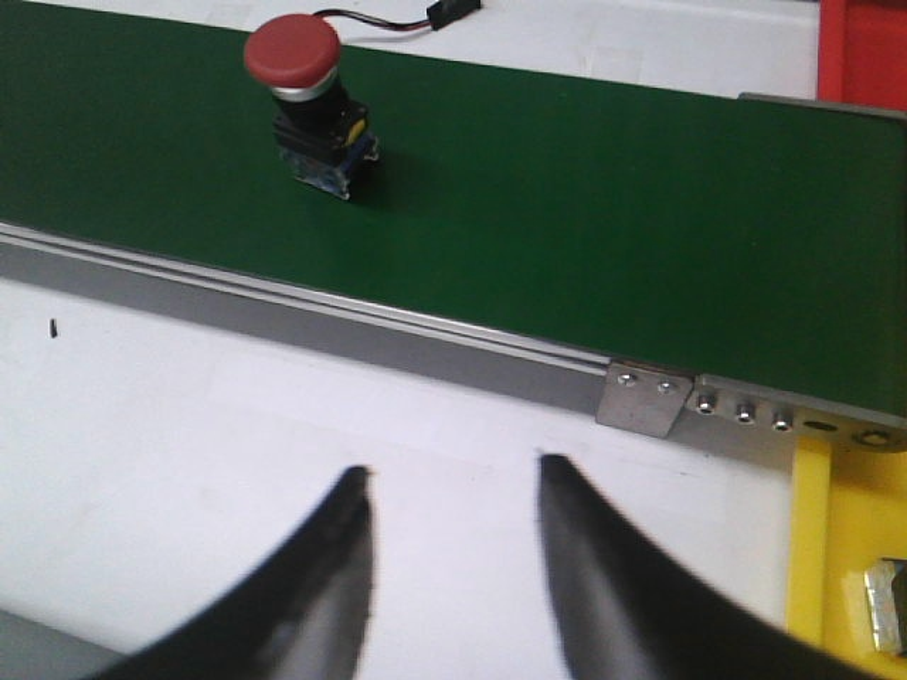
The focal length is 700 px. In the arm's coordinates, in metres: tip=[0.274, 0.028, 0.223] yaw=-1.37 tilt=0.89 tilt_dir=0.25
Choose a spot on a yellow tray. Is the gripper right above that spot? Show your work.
Yellow tray: pixel (851, 554)
Spot straight below the gripper: (501, 650)
Error right in the image ~ 0.151 m
Error up in the image ~ 0.035 m
Image right, in the arm's axes = (cos(yaw), sin(yaw)) = (cos(-1.37), sin(-1.37)) = (0.199, -0.980)
Image up, in the arm's axes = (-sin(yaw), cos(yaw)) = (0.980, 0.199)
Move = error right * image right + error up * image up = 0.151 * (0.199, -0.980) + 0.035 * (0.980, 0.199) = (0.064, -0.141) m
Goal = tip + move = (0.274, 0.028) + (0.064, -0.141) = (0.338, -0.113) m
Distance to move = sqrt(0.064**2 + (-0.141)**2) = 0.155 m
Lined up (within 0.02 m)? 0.155 >= 0.02, so no
